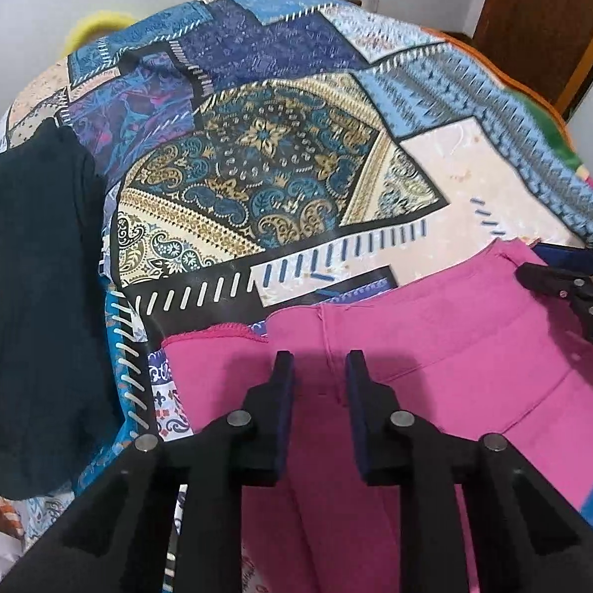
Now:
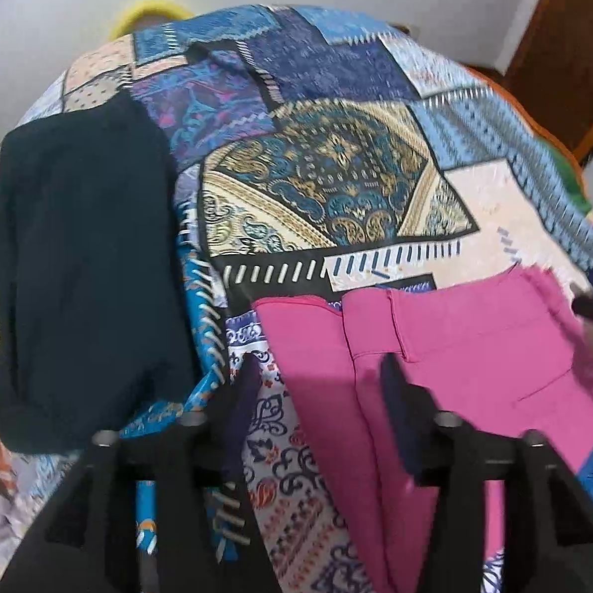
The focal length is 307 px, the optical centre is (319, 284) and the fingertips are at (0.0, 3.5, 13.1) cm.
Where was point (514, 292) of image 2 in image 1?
[491, 279]
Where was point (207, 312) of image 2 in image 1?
[123, 351]
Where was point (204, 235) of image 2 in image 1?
[116, 264]
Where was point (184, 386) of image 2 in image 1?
[111, 433]
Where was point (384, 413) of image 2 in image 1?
[312, 476]
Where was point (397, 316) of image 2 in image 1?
[330, 340]
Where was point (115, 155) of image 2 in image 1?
[41, 189]
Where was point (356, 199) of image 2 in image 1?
[287, 189]
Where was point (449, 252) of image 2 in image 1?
[411, 235]
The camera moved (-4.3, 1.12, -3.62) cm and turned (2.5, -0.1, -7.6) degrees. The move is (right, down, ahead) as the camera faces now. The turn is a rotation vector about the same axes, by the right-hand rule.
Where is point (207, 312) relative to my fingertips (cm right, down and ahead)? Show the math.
In image 1: (123, 351)
Lens distortion: too large to triangulate
Depth by eye ≈ 17.3 cm
Right of the camera ≈ -6.7 cm
Down from the camera ≈ 1.7 cm
From the fingertips = (right, down, depth) - fingertips = (-6.7, 1.7, 17.3) - (0.0, 3.5, 13.1) = (-6.7, -1.8, 4.2) cm
Between the fingers? no
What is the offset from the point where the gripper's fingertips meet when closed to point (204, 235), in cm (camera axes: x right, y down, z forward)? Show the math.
In image 1: (116, 264)
Lens distortion: too large to triangulate
Depth by eye ≈ 19.2 cm
Right of the camera ≈ -7.7 cm
Down from the camera ≈ -3.2 cm
From the fingertips = (right, down, depth) - fingertips = (-7.7, -3.2, 19.2) - (0.0, 3.5, 13.1) = (-7.7, -6.7, 6.1) cm
Between the fingers? no
